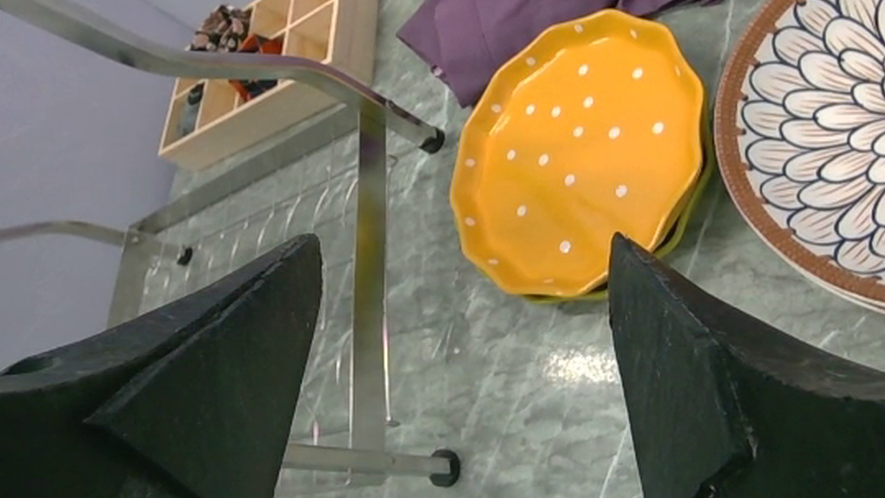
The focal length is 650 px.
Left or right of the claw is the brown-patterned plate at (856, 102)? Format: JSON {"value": "right"}
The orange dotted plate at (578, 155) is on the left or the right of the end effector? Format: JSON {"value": "right"}
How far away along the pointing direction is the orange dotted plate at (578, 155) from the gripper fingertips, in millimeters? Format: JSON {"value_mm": 201}
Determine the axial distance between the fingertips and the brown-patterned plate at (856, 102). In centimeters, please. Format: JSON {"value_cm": 16.5}
